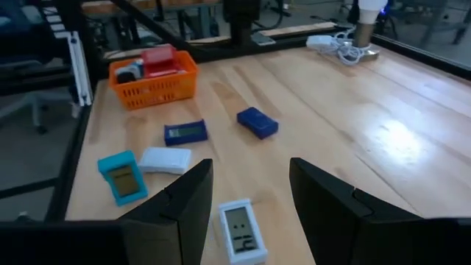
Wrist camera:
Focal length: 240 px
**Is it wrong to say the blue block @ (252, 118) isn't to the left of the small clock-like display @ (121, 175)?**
no

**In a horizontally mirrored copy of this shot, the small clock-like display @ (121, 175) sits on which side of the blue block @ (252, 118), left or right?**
right

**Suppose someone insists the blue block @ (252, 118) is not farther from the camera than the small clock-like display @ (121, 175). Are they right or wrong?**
wrong

